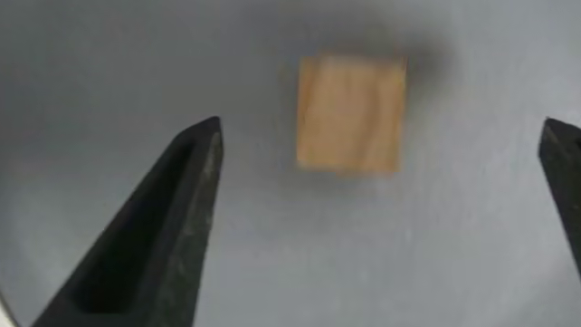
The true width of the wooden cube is 2.9 centimetres.
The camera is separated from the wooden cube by 15.9 centimetres.
